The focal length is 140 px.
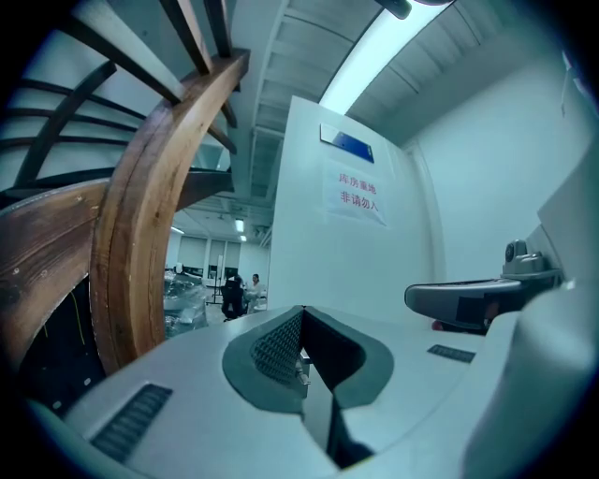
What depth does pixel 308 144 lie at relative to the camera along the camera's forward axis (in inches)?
17.73

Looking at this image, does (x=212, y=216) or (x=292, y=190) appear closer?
(x=292, y=190)

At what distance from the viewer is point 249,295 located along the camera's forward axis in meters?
3.235

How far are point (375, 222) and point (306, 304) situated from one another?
38.3 centimetres

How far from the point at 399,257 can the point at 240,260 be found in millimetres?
3590

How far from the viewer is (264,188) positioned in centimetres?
229.0

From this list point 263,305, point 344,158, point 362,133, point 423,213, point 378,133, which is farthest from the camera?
point 263,305

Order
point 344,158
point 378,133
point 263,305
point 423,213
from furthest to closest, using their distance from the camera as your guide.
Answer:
point 263,305 > point 378,133 > point 423,213 > point 344,158

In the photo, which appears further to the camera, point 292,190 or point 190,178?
point 190,178

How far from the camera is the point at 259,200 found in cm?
238.7

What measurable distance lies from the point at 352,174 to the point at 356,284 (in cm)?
39.9

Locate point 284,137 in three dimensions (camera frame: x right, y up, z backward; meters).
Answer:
(-0.056, 0.346, -0.425)

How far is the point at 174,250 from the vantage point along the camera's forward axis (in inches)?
123.00

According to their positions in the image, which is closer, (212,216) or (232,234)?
(212,216)

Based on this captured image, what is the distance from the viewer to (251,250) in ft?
11.417

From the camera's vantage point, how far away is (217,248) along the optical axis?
11.395 ft

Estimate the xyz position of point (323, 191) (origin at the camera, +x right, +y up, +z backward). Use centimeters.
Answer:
(7.1, 15.1, -43.5)

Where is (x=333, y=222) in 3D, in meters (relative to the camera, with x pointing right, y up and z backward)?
(0.100, 0.050, -0.429)

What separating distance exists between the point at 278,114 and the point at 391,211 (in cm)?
126.5

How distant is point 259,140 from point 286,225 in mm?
1474

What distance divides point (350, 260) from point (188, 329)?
0.950 m

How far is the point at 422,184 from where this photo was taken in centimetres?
69.0

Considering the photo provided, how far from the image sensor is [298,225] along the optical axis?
0.388 m
